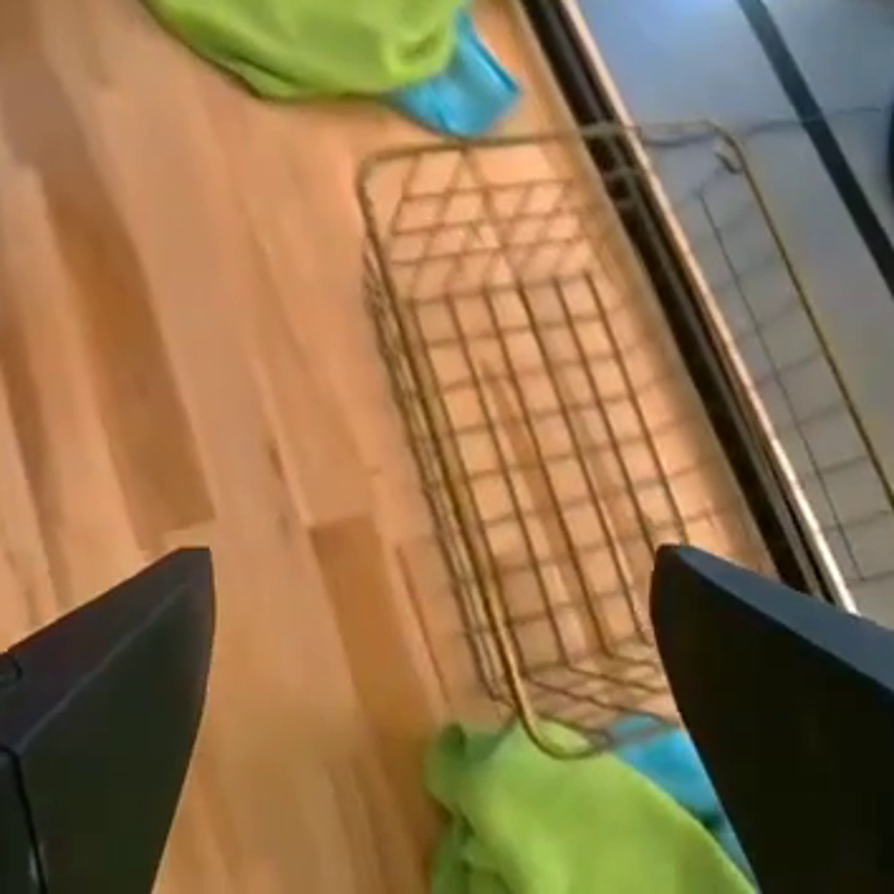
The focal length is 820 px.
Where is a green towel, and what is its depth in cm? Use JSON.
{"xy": [314, 39], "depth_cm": 53.2}
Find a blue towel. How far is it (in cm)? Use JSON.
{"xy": [465, 97], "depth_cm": 56.1}
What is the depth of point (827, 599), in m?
0.500
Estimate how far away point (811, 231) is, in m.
1.803
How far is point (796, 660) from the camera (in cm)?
7.6
